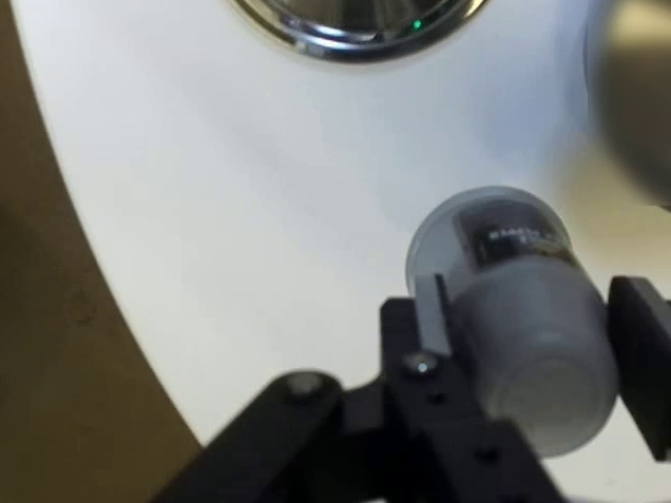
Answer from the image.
Input: Looking at this photo, what's the depth of the salt shaker at pixel (553, 358)?
Output: 15.2 centimeters
Input: Determine whether the surface at (434, 47) is positioned farther from the camera than the surface at (54, 444). Write 1 for yes and 0 for no.
Output: 0
Input: For the log: distance between the salt shaker at pixel (553, 358) and the surface at (54, 444)?
Output: 142.7 centimeters
Input: depth of the surface at (651, 323)
Output: 14.5 centimeters
Input: What's nearer the camera in this picture, the surface at (347, 315) or the surface at (524, 416)?
Output: the surface at (524, 416)
Input: Tell me the distance between the camera and the surface at (315, 292).
Output: 29.8 centimeters
Input: If you stretched a string from the surface at (315, 292) straight to the surface at (651, 323), how long would it be?
Output: 16.8 centimeters
Input: Distance from camera to the surface at (286, 198): does it exceed 52 centimeters? Write 1 for yes and 0 for no.
Output: 0
